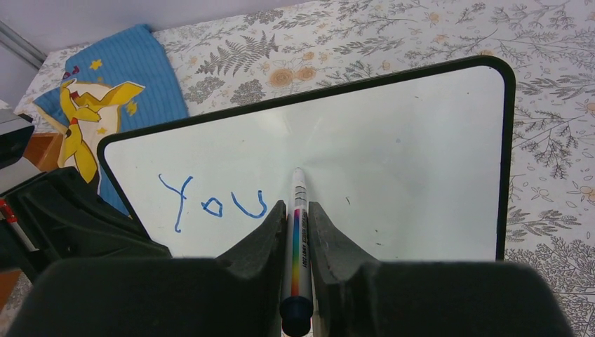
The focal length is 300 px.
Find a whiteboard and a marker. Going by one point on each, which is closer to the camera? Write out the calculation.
Whiteboard: pixel (397, 147), depth ≈ 20.4 cm
Marker: pixel (296, 309), depth ≈ 8.1 cm
Depths: 8.1 < 20.4
Closer: marker
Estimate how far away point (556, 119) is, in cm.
34.4
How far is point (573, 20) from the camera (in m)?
0.40
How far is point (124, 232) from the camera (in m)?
0.27
